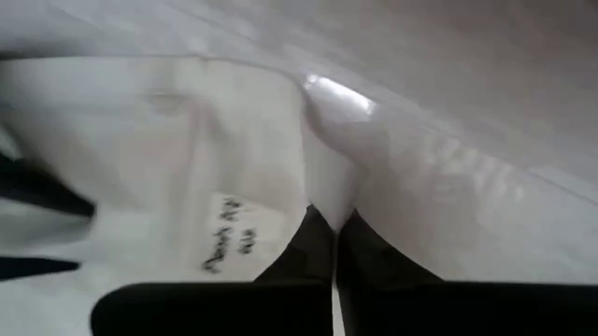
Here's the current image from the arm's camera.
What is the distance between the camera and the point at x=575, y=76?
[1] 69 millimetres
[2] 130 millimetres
[2] 130 millimetres
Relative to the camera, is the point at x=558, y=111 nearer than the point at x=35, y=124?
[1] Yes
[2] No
[1] Yes
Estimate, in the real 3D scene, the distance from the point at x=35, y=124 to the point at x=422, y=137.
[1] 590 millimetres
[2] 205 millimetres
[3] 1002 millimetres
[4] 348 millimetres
[2] 205 millimetres
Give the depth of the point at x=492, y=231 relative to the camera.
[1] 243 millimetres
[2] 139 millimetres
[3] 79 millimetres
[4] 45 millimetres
[2] 139 millimetres
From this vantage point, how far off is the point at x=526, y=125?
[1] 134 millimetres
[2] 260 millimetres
[1] 134 millimetres
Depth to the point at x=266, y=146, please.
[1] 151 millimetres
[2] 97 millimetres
[1] 151 millimetres
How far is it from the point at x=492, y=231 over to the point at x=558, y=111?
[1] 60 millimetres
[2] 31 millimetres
[1] 60 millimetres
